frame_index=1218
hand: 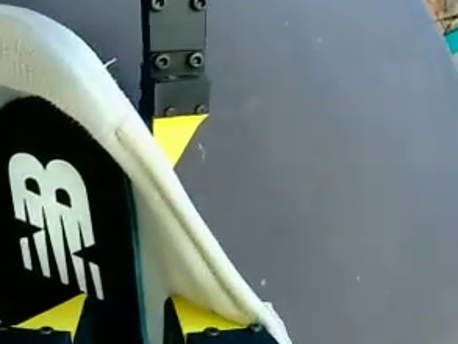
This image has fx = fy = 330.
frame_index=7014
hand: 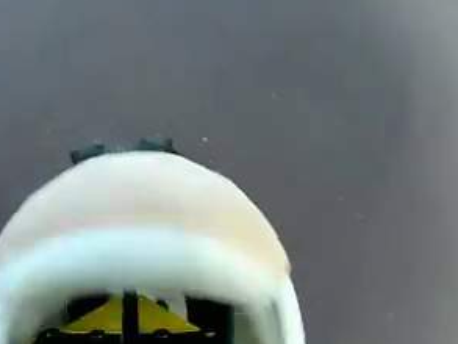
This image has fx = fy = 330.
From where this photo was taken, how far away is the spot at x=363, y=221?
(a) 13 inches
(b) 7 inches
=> b
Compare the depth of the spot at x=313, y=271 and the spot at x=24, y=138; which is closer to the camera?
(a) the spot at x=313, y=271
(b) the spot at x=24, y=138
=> b
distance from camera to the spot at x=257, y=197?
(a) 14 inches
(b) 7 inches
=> b
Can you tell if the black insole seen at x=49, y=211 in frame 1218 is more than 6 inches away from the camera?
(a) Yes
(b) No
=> b
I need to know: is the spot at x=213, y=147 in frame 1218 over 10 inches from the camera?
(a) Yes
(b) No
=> b
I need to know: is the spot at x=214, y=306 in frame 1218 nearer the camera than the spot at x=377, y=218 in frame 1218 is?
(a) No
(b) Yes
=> b
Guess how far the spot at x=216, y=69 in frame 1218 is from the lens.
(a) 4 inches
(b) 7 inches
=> b
